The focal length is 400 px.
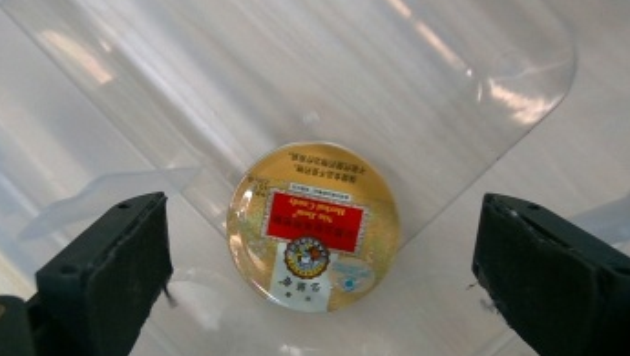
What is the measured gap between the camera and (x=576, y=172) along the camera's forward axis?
0.598ft

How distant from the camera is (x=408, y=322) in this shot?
188 mm

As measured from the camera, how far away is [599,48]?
0.18m

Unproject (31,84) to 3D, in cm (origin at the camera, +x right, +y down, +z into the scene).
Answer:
(-13.4, -4.4, 18.0)

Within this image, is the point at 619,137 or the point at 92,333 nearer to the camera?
the point at 92,333

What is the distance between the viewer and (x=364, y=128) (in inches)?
7.14

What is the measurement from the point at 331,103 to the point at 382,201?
5.4 centimetres

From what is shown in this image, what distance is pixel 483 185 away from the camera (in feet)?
0.60

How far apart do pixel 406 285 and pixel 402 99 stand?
3.36 inches

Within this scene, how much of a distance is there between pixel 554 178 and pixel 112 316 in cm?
18.4

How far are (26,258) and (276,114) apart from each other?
0.14 metres

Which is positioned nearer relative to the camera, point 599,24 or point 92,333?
point 92,333

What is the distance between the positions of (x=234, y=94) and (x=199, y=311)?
10.6cm

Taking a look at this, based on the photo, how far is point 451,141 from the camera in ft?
0.60

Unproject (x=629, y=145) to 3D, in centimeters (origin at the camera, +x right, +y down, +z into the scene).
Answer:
(13.6, -1.4, 18.1)

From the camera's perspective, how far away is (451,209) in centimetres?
18.4

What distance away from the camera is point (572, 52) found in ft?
0.59

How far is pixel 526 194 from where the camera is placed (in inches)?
7.21

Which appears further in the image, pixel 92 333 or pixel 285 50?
pixel 285 50

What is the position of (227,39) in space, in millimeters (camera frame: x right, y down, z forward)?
(-40, -63, 178)

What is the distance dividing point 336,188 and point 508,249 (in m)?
0.07
